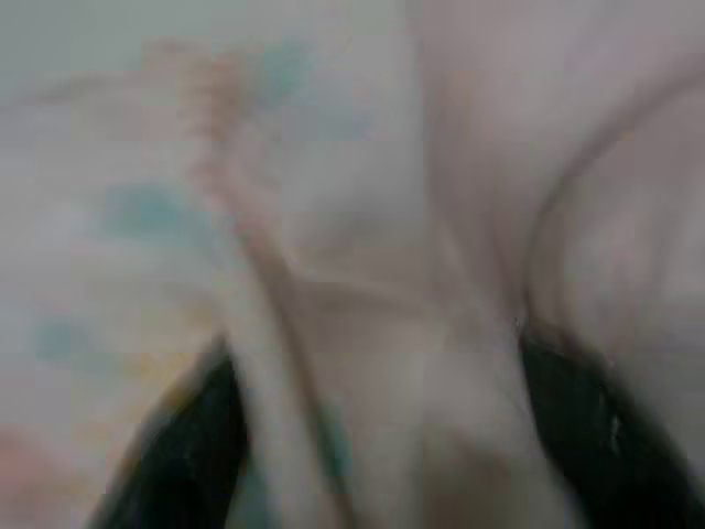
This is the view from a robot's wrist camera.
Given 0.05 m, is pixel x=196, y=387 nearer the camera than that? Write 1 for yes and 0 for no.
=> 0
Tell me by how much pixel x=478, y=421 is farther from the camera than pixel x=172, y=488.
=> 0.023 m, approximately.
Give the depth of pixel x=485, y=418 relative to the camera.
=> 0.094 m from the camera.
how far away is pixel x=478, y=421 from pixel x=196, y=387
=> My estimate is 0.058 m.
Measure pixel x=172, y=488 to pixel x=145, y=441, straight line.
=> The distance is about 0.010 m.
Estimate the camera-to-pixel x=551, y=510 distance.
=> I'd estimate 0.085 m.
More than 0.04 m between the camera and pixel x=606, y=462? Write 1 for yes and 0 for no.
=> 1
